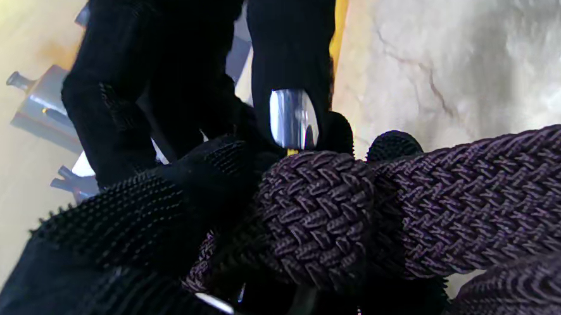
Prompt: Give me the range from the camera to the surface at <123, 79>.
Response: 10.6 cm

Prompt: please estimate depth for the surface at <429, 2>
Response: 44.4 cm

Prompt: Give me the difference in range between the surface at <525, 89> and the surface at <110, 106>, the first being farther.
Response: 16.4 cm

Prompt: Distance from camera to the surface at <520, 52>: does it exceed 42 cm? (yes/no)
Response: no

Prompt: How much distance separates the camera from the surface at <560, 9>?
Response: 26.4 cm

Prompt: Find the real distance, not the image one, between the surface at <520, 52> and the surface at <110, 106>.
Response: 29.8 cm

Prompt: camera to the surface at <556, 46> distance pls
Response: 25.5 cm

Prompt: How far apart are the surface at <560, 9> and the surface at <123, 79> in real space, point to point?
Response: 29.8 cm

